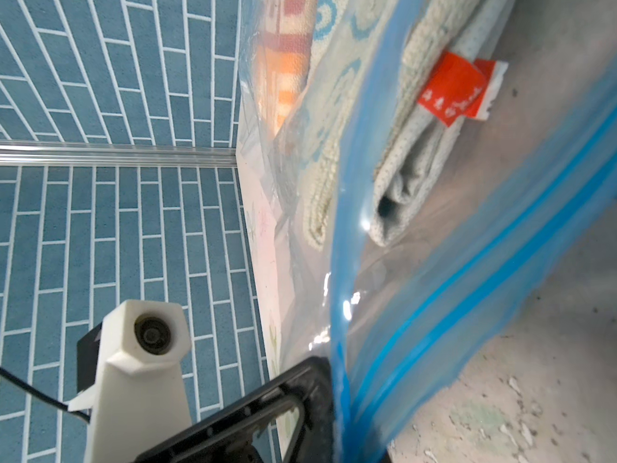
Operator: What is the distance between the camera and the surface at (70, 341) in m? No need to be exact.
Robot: 0.60
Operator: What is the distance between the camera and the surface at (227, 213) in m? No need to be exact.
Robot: 0.78
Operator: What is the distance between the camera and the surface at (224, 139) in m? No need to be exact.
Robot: 0.80
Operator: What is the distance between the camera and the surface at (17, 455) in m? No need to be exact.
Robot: 0.51
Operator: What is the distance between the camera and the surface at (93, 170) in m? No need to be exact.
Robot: 0.75
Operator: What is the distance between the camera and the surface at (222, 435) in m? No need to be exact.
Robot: 0.11
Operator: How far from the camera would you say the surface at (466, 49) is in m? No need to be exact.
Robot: 0.09
